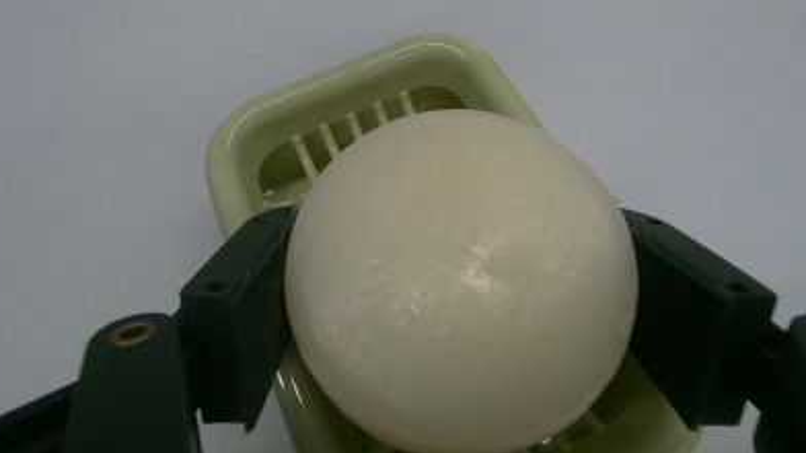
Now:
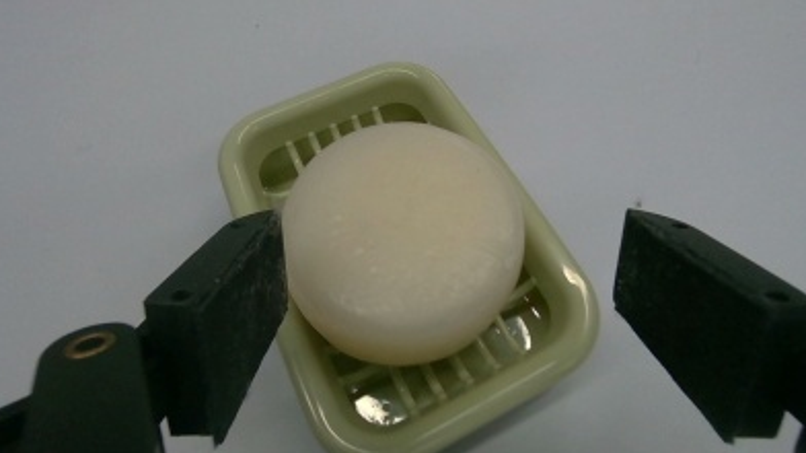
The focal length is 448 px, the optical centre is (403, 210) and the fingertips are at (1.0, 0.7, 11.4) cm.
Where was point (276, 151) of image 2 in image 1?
[280, 148]
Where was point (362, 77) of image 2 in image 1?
[387, 54]
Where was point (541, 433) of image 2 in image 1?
out of view
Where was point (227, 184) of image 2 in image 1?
[214, 187]
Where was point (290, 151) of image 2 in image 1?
[298, 148]
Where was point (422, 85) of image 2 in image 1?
[463, 63]
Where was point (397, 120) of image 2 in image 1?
[432, 107]
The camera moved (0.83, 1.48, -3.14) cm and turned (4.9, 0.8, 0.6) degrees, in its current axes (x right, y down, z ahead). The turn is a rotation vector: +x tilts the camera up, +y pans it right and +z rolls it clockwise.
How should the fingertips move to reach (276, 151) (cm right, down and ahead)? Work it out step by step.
In image 1: (280, 148)
Lens distortion: small
Corrected for the turn = (280, 148) rotated by (-4.9, -0.8, -0.6) degrees = (274, 188)
Parallax in y = 188 - 151 = 37 px
Pixels from centre = 188 - 210 = -22 px
Depth = (focal length × move down - pixels from centre × move ahead) / parallax = (448 × 1.48 - (-22) × (-3.14)) / 37 = (663.04 - 69.08) / 37 = 593.96 / 37 = 16.1 cm
Right of the camera = (x - centre x) × depth / focal length = (276 - 403) × 16.1 / 448 = -4.6 cm
Down from the camera = (y - centre y) × depth / focal length = (151 - 210) × 16.1 / 448 = -2.1 cm
From the fingertips = (right, down, depth) - fingertips = (-4.6, -2.1, 16.1) - (1.0, 0.7, 11.4) = (-5.6, -2.8, 4.7) cm
Is that point where the fingertips would close? no
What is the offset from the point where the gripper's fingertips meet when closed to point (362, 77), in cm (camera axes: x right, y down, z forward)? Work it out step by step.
In image 1: (387, 54)
Lens distortion: small
Corrected for the turn = (387, 54) rotated by (-4.9, -0.8, -0.6) degrees = (380, 96)
Parallax in y = 96 - 77 = 19 px
Pixels from centre = 96 - 210 = -114 px
Depth = (focal length × move down - pixels from centre × move ahead) / parallax = (448 × 1.48 - (-114) × (-3.14)) / 19 = (663.04 - 357.96) / 19 = 305.08 / 19 = 16.1 cm
Right of the camera = (x - centre x) × depth / focal length = (362 - 403) × 16.1 / 448 = -1.5 cm
Down from the camera = (y - centre y) × depth / focal length = (77 - 210) × 16.1 / 448 = -4.8 cm
From the fingertips = (right, down, depth) - fingertips = (-1.5, -4.8, 16.1) - (1.0, 0.7, 11.4) = (-2.5, -5.5, 4.7) cm
Is that point where the fingertips would close? no
